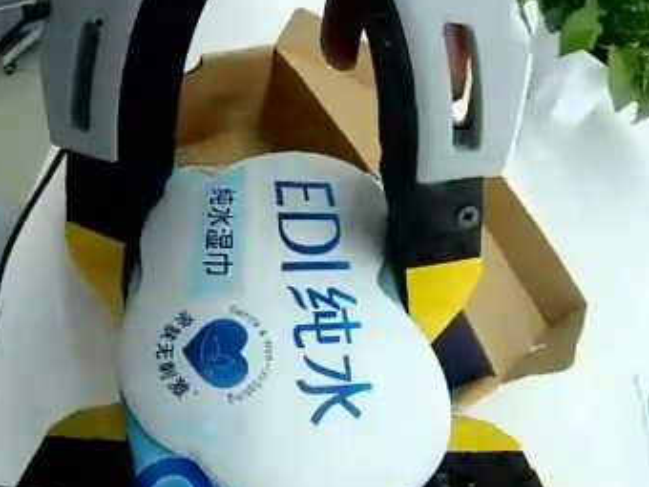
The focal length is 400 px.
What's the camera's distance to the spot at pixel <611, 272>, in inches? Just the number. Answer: 15.0
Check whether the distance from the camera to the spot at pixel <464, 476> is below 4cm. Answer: no
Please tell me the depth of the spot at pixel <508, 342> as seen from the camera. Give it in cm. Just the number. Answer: 21.9
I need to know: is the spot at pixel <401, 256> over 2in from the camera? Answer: yes
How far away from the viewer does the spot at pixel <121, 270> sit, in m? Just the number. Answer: 0.101
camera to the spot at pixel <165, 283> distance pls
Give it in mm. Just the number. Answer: 90
